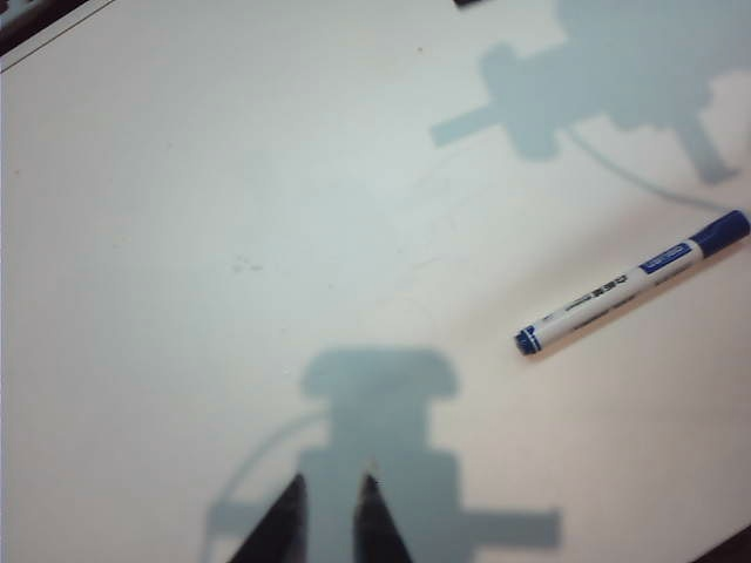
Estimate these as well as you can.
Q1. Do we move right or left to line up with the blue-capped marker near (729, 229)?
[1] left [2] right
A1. 2

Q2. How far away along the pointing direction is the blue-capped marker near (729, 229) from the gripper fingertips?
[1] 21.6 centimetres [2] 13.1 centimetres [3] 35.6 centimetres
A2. 1

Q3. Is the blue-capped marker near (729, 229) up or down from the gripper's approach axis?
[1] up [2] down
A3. 2

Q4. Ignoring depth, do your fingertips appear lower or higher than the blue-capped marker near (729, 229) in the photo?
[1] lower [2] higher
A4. 1

